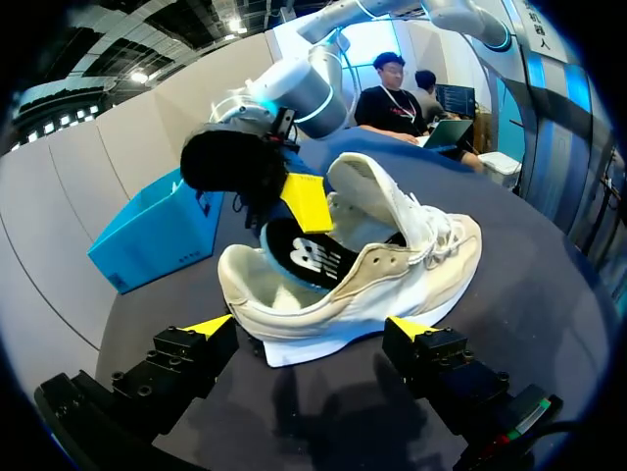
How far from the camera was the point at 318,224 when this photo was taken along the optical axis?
0.132m

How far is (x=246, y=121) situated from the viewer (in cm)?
22.0

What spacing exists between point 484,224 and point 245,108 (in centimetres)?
39.8

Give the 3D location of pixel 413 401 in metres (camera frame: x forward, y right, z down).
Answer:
(0.125, 0.091, 0.142)

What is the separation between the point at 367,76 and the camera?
1.400 meters

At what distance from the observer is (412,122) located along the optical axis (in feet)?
3.796

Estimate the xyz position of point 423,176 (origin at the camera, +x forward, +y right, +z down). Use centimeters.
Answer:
(41.0, 25.8, -14.8)

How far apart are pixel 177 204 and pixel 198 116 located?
2.303 metres

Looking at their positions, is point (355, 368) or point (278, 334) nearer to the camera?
point (278, 334)

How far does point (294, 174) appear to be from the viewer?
0.461ft

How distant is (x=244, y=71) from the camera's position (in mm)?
1576

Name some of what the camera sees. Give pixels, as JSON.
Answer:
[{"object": "dark blue insole", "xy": [312, 257]}, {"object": "tongue", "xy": [377, 196]}]

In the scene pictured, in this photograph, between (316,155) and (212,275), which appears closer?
(212,275)

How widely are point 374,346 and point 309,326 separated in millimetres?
89

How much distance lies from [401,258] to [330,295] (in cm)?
5.4

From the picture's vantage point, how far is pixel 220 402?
0.155m

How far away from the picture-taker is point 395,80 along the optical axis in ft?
3.417

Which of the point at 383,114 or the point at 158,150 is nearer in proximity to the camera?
the point at 383,114
